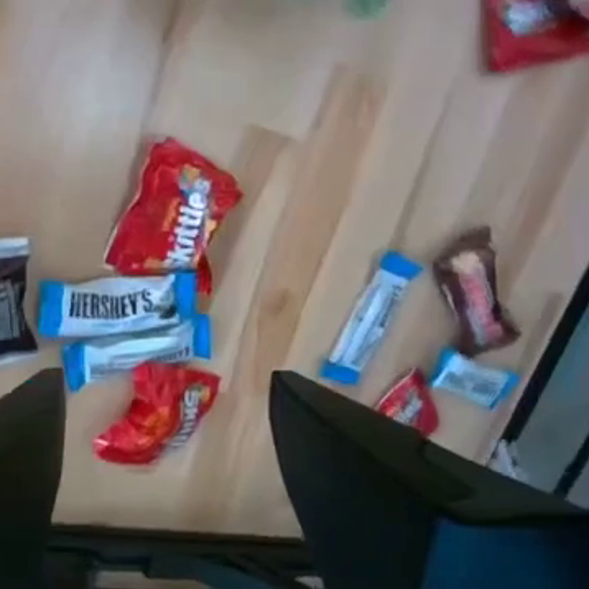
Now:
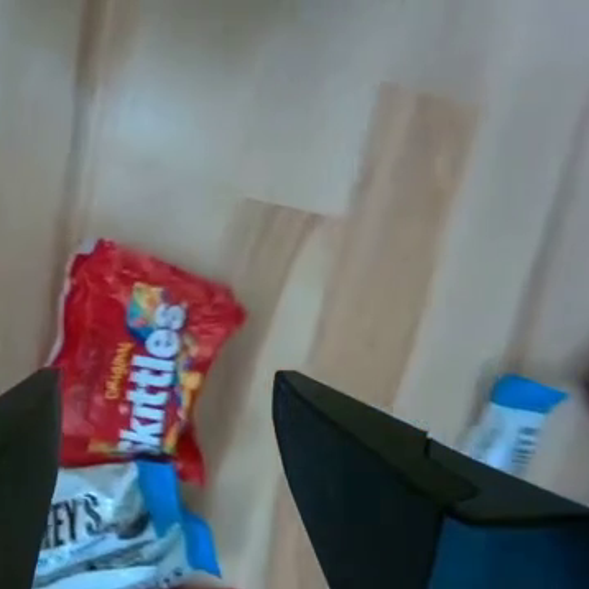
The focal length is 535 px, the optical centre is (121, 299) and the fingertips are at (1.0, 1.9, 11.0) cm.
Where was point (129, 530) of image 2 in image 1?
[165, 313]
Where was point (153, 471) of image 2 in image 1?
[183, 279]
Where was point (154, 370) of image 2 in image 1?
[191, 216]
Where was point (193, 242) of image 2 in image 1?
[218, 146]
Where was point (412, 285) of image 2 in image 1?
[340, 190]
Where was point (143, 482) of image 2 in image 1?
[176, 286]
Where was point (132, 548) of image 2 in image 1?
[163, 328]
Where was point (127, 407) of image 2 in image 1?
[173, 237]
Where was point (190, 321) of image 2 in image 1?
[213, 191]
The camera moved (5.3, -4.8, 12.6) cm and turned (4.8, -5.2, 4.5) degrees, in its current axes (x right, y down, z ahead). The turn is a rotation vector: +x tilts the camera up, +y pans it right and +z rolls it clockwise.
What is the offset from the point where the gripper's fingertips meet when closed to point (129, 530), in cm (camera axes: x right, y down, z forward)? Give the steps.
Match in image 1: (165, 313)
Lens distortion: small
Without the rotation = (165, 313) rotated by (-4.8, 5.2, -4.5) degrees = (218, 353)
Disparity in y = 353 - 530 = -177 px
Pixels from centre = 353 - 299 = 54 px
Depth = (focal length · move down - pixels from centre · move ahead) / disparity = (535 · (-4.8) - 54 · 12.6) / (-177) = (-2568 - 680.4) / (-177) = -3248.4 / (-177) = 18.4 cm
Right of the camera = (x - centre x) · depth / focal length = (129 - 121) · 18.4 / 535 = 0.3 cm
Down from the camera = (y - centre y) · depth / focal length = (530 - 299) · 18.4 / 535 = 7.9 cm
Offset = (right, down, depth) - fingertips = (0.3, 7.9, 18.4) - (1.0, 1.9, 11.0) = (-0.7, 6.0, 7.4) cm
Between the fingers? no
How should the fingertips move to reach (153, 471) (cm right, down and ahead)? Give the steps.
Match in image 1: (183, 279)
Lens distortion: small
Without the rotation = (183, 279) rotated by (-4.8, 5.2, -4.5) degrees = (233, 317)
Disparity in y = 317 - 471 = -154 px
Pixels from centre = 317 - 299 = 18 px
Depth = (focal length · move down - pixels from centre · move ahead) / disparity = (535 · (-4.8) - 18 · 12.6) / (-154) = (-2568 - 226.8) / (-154) = -2794.8 / (-154) = 18.1 cm
Right of the camera = (x - centre x) · depth / focal length = (153 - 121) · 18.1 / 535 = 1.1 cm
Down from the camera = (y - centre y) · depth / focal length = (471 - 299) · 18.1 / 535 = 5.8 cm
Offset = (right, down, depth) - fingertips = (1.1, 5.8, 18.1) - (1.0, 1.9, 11.0) = (0.1, 3.9, 7.1) cm
Between the fingers? no
